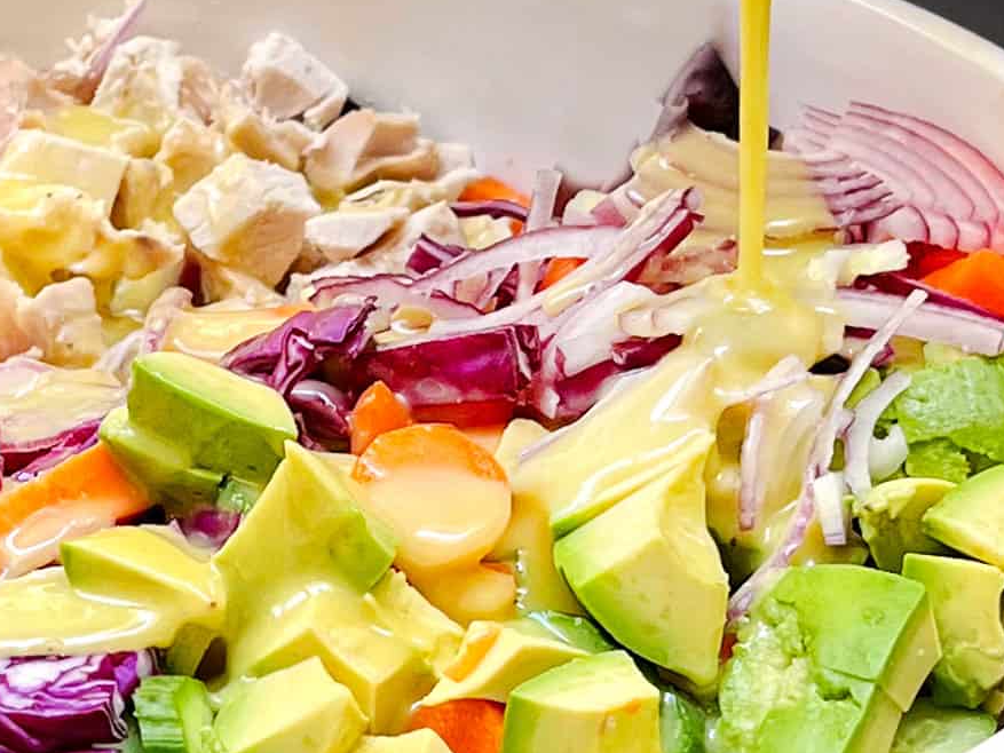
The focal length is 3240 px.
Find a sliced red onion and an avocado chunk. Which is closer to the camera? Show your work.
Sliced red onion: pixel (910, 181), depth ≈ 55.0 cm
Avocado chunk: pixel (655, 572), depth ≈ 46.0 cm
Depths: 46.0 < 55.0
Answer: avocado chunk
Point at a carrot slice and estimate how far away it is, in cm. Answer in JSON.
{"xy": [44, 515], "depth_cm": 48.3}
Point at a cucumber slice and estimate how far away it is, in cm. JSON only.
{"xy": [180, 752], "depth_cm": 42.8}
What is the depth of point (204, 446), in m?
0.483
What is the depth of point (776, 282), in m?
0.530
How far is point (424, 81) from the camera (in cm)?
60.8
